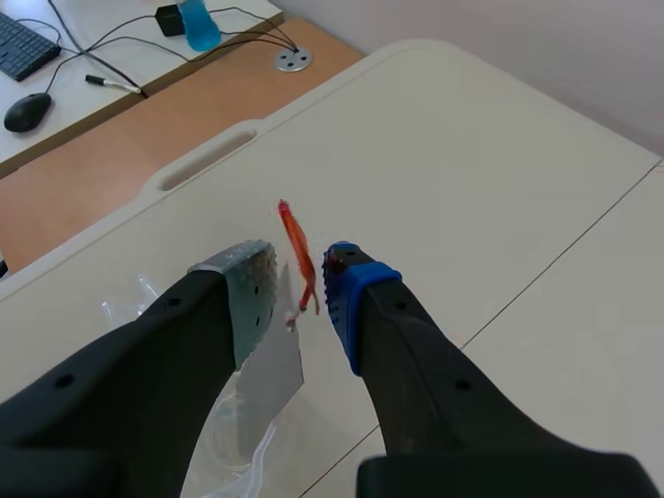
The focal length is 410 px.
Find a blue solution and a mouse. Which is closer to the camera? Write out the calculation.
Blue solution: pixel (203, 36), depth ≈ 82.2 cm
Mouse: pixel (26, 113), depth ≈ 74.4 cm
Compare the depths: 74.4 < 82.2
Closer: mouse
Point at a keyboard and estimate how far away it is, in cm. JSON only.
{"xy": [26, 51], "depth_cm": 86.1}
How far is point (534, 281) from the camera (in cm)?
29.0
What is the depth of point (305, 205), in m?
0.34
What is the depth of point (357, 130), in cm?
37.9
